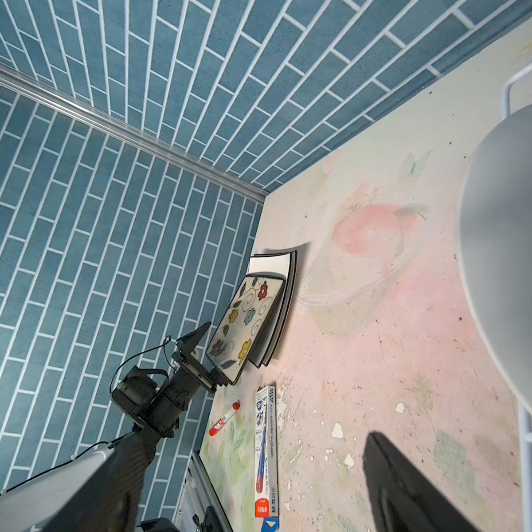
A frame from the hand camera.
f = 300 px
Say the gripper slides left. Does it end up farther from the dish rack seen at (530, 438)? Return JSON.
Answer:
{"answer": true}
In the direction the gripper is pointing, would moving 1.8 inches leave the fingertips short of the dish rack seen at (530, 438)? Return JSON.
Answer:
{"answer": false}
